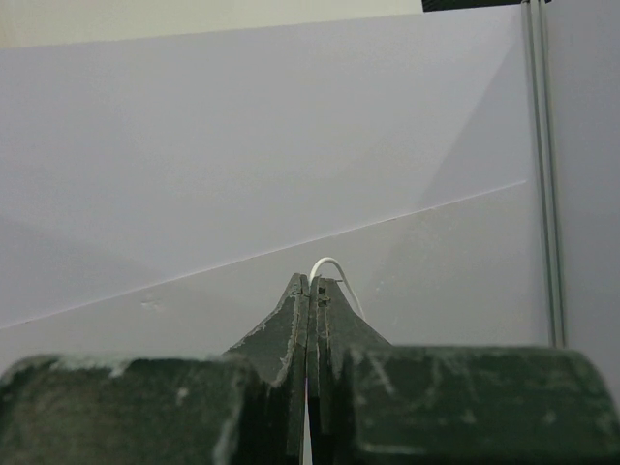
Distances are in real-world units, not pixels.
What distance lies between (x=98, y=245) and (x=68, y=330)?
12.8cm

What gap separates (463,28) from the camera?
80.0 cm

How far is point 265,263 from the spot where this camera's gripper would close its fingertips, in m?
0.560

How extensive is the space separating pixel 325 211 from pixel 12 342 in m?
0.497

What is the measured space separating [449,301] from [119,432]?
89.3 centimetres

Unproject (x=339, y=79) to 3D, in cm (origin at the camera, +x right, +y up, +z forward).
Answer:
(5.1, 26.1, 71.5)

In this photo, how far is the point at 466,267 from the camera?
0.867 meters

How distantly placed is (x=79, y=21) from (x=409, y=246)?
0.701m

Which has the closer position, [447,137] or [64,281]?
[64,281]

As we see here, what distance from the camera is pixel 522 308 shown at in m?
0.944

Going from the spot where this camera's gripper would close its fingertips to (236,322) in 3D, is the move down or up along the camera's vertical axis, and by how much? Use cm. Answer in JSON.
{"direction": "down", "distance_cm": 12.9}

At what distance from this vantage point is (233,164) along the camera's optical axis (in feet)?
2.184

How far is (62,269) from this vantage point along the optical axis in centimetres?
59.2

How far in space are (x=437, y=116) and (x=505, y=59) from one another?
0.693 feet

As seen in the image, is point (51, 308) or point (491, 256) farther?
point (491, 256)

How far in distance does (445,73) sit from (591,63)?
0.942 feet

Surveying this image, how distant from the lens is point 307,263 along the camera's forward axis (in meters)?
0.732

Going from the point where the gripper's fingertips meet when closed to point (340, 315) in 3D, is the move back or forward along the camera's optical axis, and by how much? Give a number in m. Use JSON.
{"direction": "back", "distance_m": 0.047}

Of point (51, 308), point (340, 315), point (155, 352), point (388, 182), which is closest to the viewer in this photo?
point (340, 315)

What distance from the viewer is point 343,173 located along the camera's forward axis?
0.739 m

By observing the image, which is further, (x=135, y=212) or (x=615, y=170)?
(x=615, y=170)

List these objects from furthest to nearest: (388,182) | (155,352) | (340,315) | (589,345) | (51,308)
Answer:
(589,345) > (388,182) > (155,352) > (51,308) > (340,315)

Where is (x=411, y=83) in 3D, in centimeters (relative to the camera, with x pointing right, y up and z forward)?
(18.9, 27.6, 77.0)

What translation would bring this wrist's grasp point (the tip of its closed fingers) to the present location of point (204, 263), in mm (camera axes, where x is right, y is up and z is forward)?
(-166, -29, 516)

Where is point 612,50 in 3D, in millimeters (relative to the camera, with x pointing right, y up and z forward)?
(560, 336, 747)

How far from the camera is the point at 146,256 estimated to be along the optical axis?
632 millimetres

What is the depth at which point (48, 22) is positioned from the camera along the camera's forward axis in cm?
69.5
